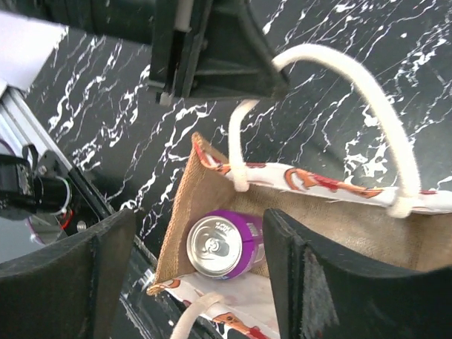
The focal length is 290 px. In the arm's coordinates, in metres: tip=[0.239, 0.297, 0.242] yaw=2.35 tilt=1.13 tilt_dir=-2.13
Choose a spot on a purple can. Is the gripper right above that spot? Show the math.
Purple can: at (225, 242)
Going straight down, the gripper lands at: (285, 227)
Offset right in the image ≈ -0.031 m
Offset up in the image ≈ -0.017 m
Image right, in the arm's axes = (cos(yaw), sin(yaw)) = (cos(2.35), sin(2.35)) = (-0.703, 0.711)
Image up, in the arm's axes = (-sin(yaw), cos(yaw)) = (-0.711, -0.703)
Move = offset right * image right + offset up * image up = -0.031 * (-0.703, 0.711) + (-0.017) * (-0.711, -0.703) = (0.034, -0.010) m
New position = tip + move = (0.239, 0.297) + (0.034, -0.010) = (0.273, 0.287) m
Length of the move = sqrt(0.034^2 + (-0.010)^2) = 0.035 m
Lined up (within 0.02 m)? 0.035 >= 0.02, so no
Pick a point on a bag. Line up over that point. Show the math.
Bag: at (353, 219)
Going straight down, the gripper lands at: (285, 227)
Offset right in the image ≈ 0.076 m
Offset up in the image ≈ 0.007 m
Image right, in the arm's axes = (cos(yaw), sin(yaw)) = (cos(2.35), sin(2.35)) = (-0.703, 0.711)
Image up, in the arm's axes = (-sin(yaw), cos(yaw)) = (-0.711, -0.703)
Move = offset right * image right + offset up * image up = 0.076 * (-0.703, 0.711) + 0.007 * (-0.711, -0.703) = (-0.058, 0.049) m
New position = tip + move = (0.239, 0.297) + (-0.058, 0.049) = (0.181, 0.346) m
Length of the move = sqrt((-0.058)^2 + 0.049^2) = 0.076 m
Already lined up (within 0.02 m)? 0.076 >= 0.02, so no
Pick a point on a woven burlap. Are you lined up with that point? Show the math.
Woven burlap: at (415, 242)
Going straight down, the gripper lands at: (285, 227)
Offset right in the image ≈ 0.130 m
Offset up in the image ≈ -0.018 m
Image right, in the arm's axes = (cos(yaw), sin(yaw)) = (cos(2.35), sin(2.35)) = (-0.703, 0.711)
Image up, in the arm's axes = (-sin(yaw), cos(yaw)) = (-0.711, -0.703)
Move = offset right * image right + offset up * image up = 0.130 * (-0.703, 0.711) + (-0.018) * (-0.711, -0.703) = (-0.079, 0.105) m
New position = tip + move = (0.239, 0.297) + (-0.079, 0.105) = (0.160, 0.402) m
Length of the move = sqrt((-0.079)^2 + 0.105^2) = 0.131 m
Lined up (within 0.02 m)? 0.131 >= 0.02, so no
